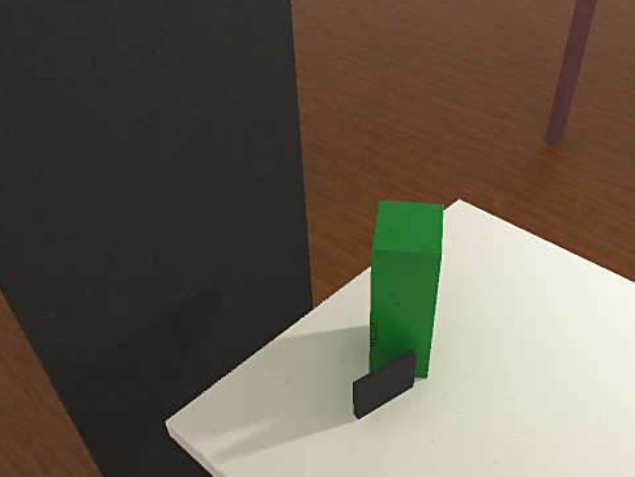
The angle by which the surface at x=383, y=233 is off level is 0°.
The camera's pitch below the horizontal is 39°.
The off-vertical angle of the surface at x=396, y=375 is 0°.
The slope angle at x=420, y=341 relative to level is 90°.
